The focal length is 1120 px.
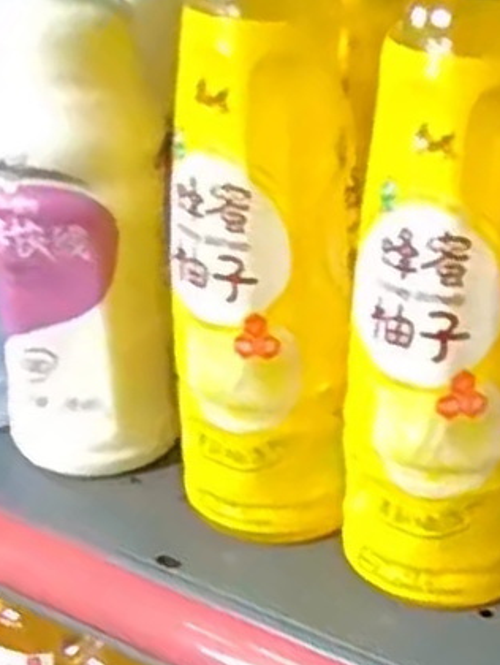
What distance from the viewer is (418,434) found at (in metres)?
0.331

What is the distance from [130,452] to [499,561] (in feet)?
0.513

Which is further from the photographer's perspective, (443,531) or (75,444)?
(75,444)

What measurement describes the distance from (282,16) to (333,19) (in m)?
0.018

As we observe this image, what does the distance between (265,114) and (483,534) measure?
0.143m

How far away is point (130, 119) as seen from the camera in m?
0.391

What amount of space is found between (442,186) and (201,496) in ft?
0.504

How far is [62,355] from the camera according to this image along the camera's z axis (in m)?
0.413

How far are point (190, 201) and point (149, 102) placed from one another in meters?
0.056

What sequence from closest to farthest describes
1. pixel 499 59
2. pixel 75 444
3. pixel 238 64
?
pixel 499 59 → pixel 238 64 → pixel 75 444

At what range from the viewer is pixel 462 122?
0.295m

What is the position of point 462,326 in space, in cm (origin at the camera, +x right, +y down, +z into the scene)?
(6.0, -0.1, 31.4)

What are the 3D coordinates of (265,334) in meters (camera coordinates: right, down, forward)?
(0.005, 0.001, 0.359)

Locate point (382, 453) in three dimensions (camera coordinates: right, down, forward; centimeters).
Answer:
(4.0, 3.7, 33.8)

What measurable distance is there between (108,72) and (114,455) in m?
0.140

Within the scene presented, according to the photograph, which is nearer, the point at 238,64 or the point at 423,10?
the point at 423,10

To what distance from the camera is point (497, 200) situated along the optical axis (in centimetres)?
30.2

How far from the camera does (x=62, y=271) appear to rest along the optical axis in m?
0.405

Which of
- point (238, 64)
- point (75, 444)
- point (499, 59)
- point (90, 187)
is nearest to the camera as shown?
point (499, 59)

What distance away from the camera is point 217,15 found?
0.338 m

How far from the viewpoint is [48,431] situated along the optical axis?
16.95 inches

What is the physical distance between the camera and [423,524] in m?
0.343

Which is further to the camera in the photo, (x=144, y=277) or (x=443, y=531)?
(x=144, y=277)
